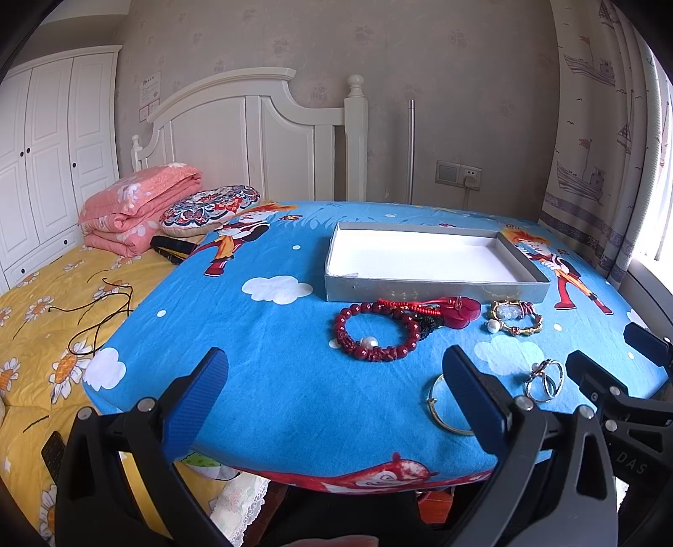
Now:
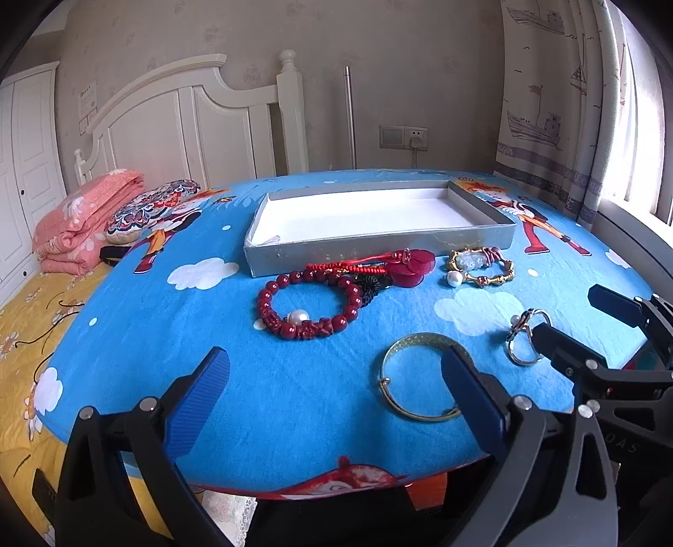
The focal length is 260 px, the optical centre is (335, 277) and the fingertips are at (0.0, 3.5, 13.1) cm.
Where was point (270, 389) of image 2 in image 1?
[342, 397]
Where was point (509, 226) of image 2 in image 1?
[544, 284]
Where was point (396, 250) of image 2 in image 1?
[450, 297]
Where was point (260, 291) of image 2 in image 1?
[335, 315]
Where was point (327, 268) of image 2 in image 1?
[395, 305]
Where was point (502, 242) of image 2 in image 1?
[536, 297]
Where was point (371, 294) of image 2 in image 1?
[427, 331]
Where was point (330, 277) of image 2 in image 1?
[395, 312]
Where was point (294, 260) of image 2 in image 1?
[364, 292]
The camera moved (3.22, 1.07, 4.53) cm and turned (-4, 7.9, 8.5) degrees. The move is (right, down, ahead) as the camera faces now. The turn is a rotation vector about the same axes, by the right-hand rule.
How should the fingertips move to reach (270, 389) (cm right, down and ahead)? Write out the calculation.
In image 1: (342, 397)
Lens distortion: too large to triangulate
Estimated depth ~ 14.5 cm
Right of the camera ~ -4.0 cm
Down from the camera ~ 6.9 cm
From the fingertips = (right, down, depth) - fingertips = (-4.0, 6.9, 14.5) - (0.0, 3.5, 13.1) = (-4.0, 3.4, 1.4) cm
Between the fingers? no
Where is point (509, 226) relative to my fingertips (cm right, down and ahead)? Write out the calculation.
In image 1: (544, 284)
Lens distortion: too large to triangulate
Estimated depth ~ 23.9 cm
Right of the camera ~ 19.4 cm
Down from the camera ~ -5.7 cm
From the fingertips = (right, down, depth) - fingertips = (19.4, -5.7, 23.9) - (0.0, 3.5, 13.1) = (19.4, -9.2, 10.8) cm
Between the fingers? no
